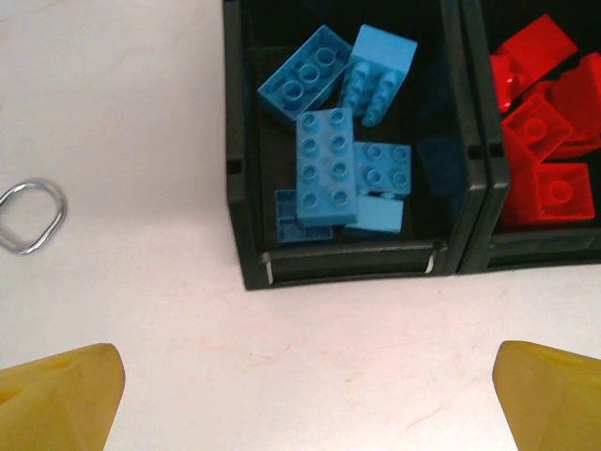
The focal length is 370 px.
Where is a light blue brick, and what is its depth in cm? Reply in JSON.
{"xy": [326, 188], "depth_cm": 19.8}
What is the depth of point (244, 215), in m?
0.171
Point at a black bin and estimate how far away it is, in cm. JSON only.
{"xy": [430, 116], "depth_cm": 20.7}
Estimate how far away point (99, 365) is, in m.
0.085
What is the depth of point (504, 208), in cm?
23.0
